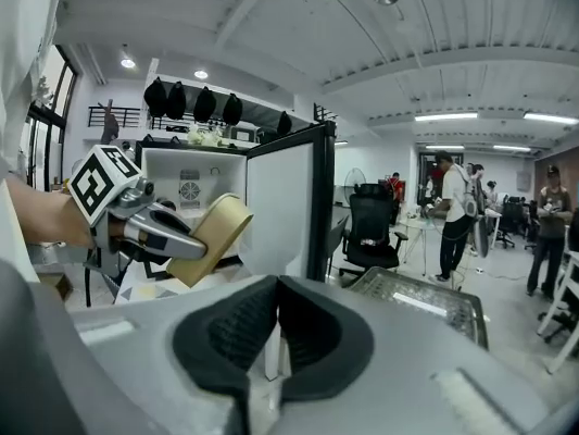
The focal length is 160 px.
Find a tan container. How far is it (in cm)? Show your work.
Pixel: (228, 215)
Endpoints: (194, 228), (225, 251)
Apparent span = sqrt((225 - 194)^2 + (251 - 228)^2) = 39 px
Actual span ≈ 5.2 cm
Depth = focal length * actual span / apparent span = 160 * 5.2 / 39 = 21.3 cm
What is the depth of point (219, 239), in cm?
21.1
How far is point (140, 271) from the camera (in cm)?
47.1
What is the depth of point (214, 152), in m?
0.56
